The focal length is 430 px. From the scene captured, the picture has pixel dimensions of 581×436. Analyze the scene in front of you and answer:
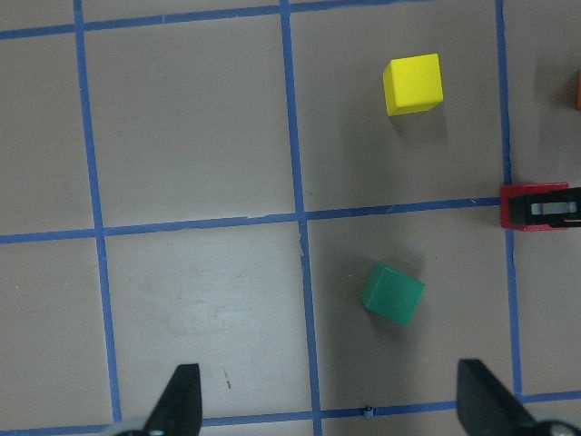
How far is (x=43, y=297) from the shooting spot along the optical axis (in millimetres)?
498

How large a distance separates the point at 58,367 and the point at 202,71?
1.273 ft

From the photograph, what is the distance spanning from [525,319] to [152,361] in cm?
44.0

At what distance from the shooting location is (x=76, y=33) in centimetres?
46.4

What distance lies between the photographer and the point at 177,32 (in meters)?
0.462

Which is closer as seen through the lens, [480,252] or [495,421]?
[495,421]

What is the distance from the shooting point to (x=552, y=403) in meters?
0.503

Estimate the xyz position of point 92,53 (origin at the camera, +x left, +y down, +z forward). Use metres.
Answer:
(0.226, -0.180, 0.466)

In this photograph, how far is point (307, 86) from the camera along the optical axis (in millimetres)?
467

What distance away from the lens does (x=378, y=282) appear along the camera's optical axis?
44.3cm

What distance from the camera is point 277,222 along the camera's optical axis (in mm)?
484

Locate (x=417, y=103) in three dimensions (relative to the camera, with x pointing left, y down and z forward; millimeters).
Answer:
(-120, -115, 428)

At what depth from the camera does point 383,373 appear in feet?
1.642

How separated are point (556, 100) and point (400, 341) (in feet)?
1.048

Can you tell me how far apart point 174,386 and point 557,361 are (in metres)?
0.519

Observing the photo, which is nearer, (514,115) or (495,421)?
(495,421)

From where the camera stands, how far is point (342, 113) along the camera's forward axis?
47.0 centimetres

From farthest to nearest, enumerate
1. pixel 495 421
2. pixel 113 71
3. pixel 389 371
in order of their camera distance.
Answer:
pixel 389 371
pixel 113 71
pixel 495 421

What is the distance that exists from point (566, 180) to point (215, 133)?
395 mm

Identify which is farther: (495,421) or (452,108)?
(452,108)

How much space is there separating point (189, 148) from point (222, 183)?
5.4cm

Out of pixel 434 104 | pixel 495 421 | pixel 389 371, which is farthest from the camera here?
pixel 389 371

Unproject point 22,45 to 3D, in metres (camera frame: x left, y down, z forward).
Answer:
(0.304, -0.188, 0.466)
